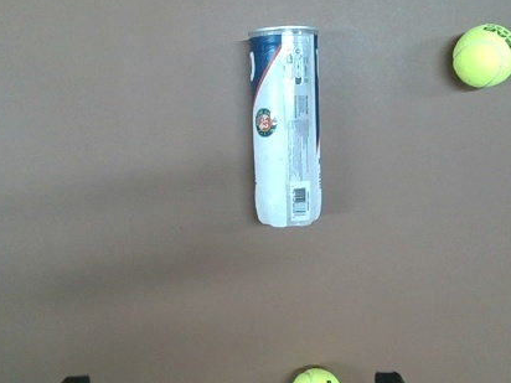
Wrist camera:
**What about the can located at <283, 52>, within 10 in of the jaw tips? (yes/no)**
no

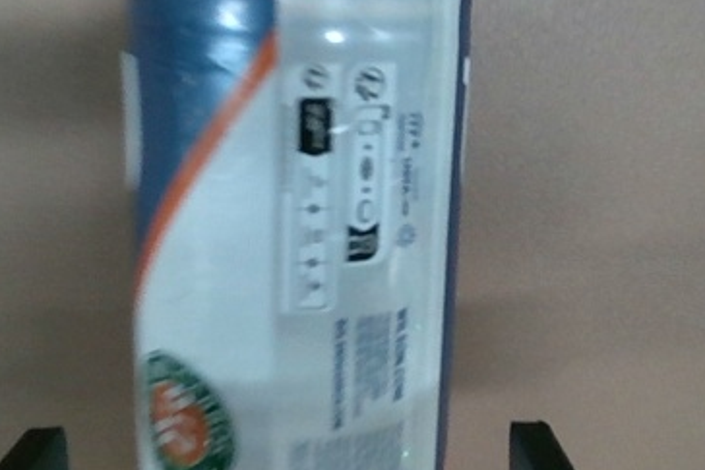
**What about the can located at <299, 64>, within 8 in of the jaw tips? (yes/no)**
yes

